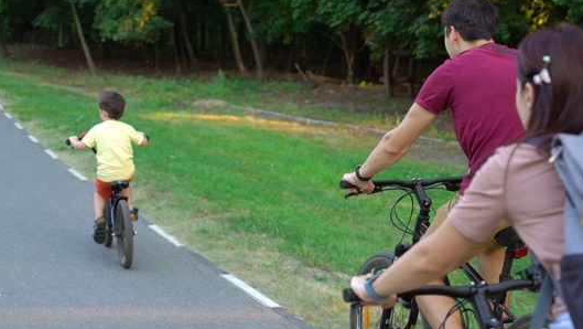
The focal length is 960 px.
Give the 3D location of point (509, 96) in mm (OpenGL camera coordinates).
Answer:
(990, 308, -4349)

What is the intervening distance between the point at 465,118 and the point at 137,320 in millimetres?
3294

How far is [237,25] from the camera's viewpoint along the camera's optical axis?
52669mm

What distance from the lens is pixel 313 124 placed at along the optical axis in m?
24.3

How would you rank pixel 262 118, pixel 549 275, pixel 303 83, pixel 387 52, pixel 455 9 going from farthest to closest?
1. pixel 303 83
2. pixel 387 52
3. pixel 262 118
4. pixel 455 9
5. pixel 549 275

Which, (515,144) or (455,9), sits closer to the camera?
(515,144)

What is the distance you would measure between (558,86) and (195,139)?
1633cm

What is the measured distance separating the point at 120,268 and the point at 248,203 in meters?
3.24

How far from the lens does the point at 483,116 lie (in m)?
4.34

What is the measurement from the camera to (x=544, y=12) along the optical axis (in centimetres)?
2247

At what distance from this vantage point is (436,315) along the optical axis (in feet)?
14.0

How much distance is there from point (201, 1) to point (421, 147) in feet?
108

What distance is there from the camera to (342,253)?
29.8ft

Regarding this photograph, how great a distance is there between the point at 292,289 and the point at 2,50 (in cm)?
5683

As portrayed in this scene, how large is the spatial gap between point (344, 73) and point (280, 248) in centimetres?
3805

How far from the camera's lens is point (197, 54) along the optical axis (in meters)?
61.1

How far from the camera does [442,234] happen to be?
2.83m

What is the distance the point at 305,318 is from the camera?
6.93 metres

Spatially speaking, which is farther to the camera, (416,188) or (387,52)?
(387,52)

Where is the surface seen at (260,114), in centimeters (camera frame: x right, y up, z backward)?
(-88, 143, -2744)

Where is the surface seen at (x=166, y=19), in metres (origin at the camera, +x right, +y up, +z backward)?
(-6.34, 7.38, -48.84)

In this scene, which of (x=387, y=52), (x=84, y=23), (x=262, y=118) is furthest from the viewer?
(x=84, y=23)

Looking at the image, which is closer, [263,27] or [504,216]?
[504,216]
